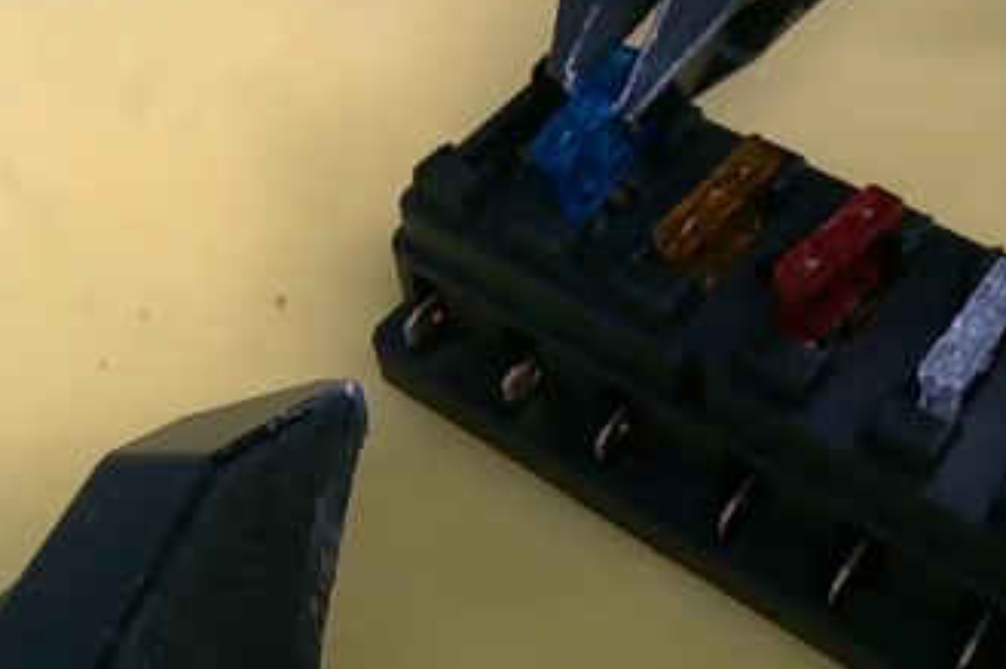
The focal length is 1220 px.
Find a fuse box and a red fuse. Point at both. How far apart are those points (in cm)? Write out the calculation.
Fuse box: at (830, 401), depth ≈ 13.1 cm
Red fuse: at (830, 273), depth ≈ 13.4 cm
Difference in the image plane ≈ 1.4 cm
Depth difference = 13.4 − 13.1 = 0.3 cm
Straight-line distance = √(difference in the image plane² + depth difference²) = √(1.4² + 0.3²) = 1.4 cm
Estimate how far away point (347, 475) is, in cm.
10.0
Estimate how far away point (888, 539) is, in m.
0.129
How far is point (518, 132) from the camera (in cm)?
14.9
